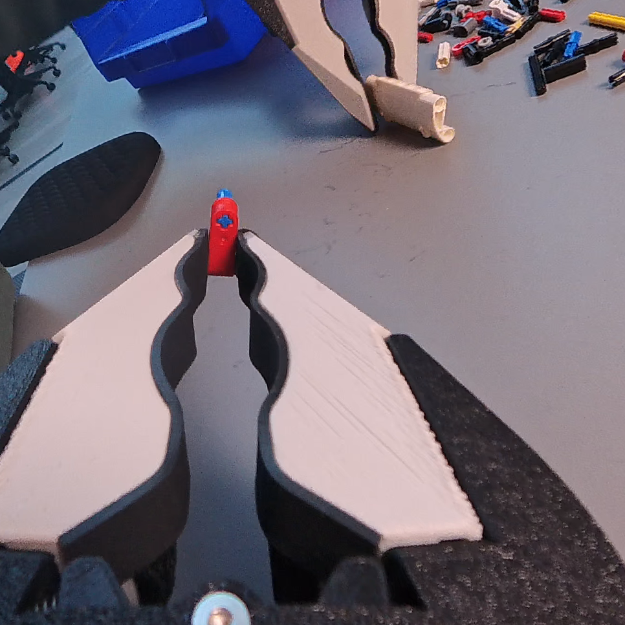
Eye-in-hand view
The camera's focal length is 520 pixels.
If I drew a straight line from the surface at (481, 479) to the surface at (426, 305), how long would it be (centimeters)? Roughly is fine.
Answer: 14cm
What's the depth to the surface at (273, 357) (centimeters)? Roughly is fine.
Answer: 10cm
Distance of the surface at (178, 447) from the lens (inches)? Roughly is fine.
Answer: 3in
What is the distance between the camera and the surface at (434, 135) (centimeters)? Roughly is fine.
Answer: 27cm
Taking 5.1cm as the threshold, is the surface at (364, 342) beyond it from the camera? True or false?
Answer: true
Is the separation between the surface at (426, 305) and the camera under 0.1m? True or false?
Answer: false
